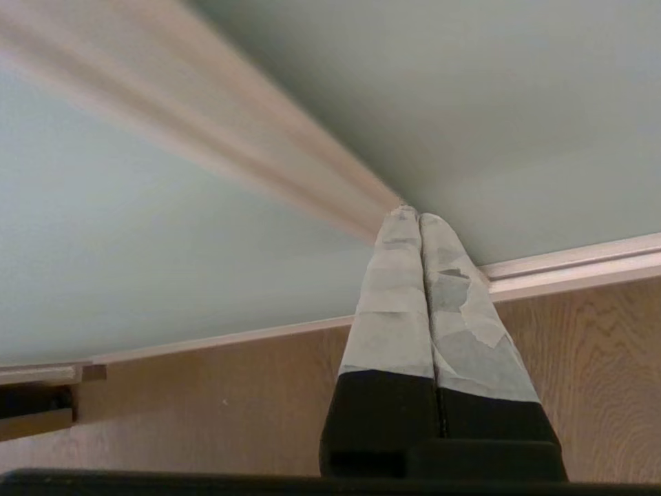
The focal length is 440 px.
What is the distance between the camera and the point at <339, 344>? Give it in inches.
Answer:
32.5 inches
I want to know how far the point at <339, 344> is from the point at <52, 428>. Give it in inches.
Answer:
26.9 inches
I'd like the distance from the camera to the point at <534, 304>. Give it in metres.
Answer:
0.700 metres
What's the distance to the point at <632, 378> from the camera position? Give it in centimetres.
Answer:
62.5 centimetres
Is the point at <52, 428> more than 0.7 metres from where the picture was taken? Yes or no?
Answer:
yes
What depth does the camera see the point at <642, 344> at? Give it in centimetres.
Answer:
62.7 centimetres
